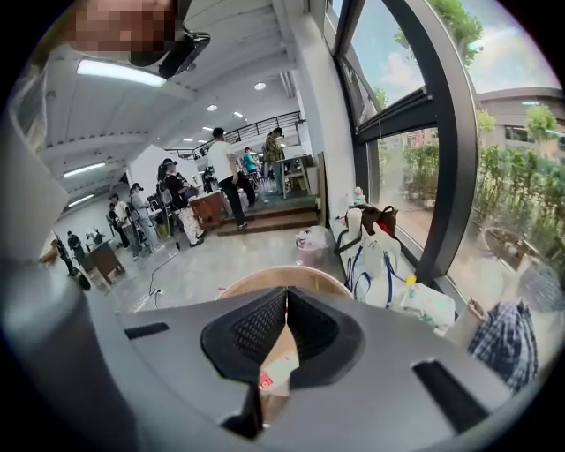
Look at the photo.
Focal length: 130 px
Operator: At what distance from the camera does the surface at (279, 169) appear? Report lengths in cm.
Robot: Approximately 289.2 cm.
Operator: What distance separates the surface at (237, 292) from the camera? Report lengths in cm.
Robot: Approximately 58.9 cm.
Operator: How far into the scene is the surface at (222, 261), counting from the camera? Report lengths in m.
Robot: Approximately 1.577 m.
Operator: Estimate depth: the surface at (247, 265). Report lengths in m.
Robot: Approximately 1.434 m.
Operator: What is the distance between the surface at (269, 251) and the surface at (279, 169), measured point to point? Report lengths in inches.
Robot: Approximately 80.0 in.
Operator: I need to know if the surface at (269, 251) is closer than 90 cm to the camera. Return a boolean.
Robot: False
